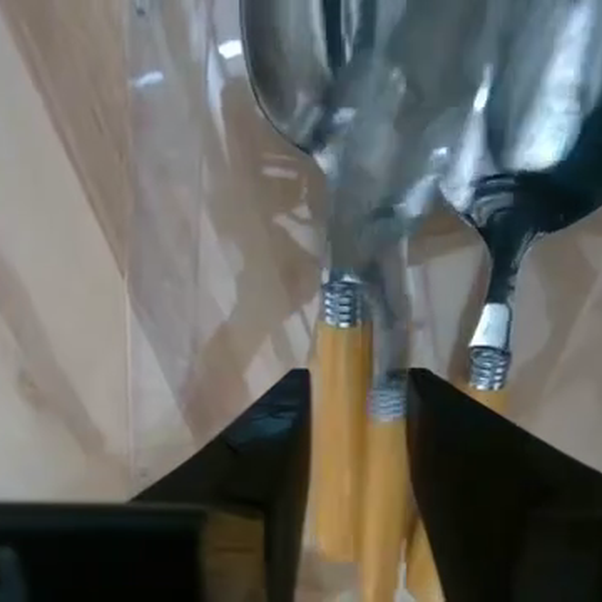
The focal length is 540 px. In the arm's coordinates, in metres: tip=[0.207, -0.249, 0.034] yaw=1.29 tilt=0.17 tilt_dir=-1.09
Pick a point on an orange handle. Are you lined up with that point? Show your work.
Orange handle: pixel (341, 343)
Spot straight below the gripper: (359, 333)
Error right in the picture ≈ -0.004 m
Error up in the picture ≈ -0.003 m
Picture right, in the arm's axes = (cos(yaw), sin(yaw)) = (cos(1.29), sin(1.29)) = (0.277, 0.961)
Picture up, in the arm's axes = (-sin(yaw), cos(yaw)) = (-0.961, 0.277)
Move = error right × picture right + error up × picture up = -0.004 × (0.277, 0.961) + (-0.003) × (-0.961, 0.277) = (0.002, -0.005) m
Target = tip + move = (0.207, -0.249) + (0.002, -0.005) = (0.209, -0.254) m
Length of the move = √(0.002² + (-0.005)²) = 0.005 m
Lined up (within 0.02 m)? 0.005 < 0.02, so yes
